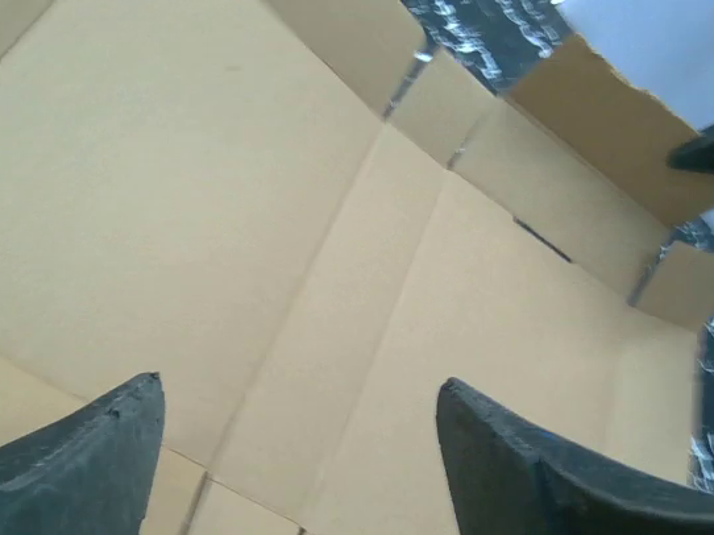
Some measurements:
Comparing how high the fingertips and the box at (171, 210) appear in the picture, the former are lower.
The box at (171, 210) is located 18.5cm from the end effector's fingertips.
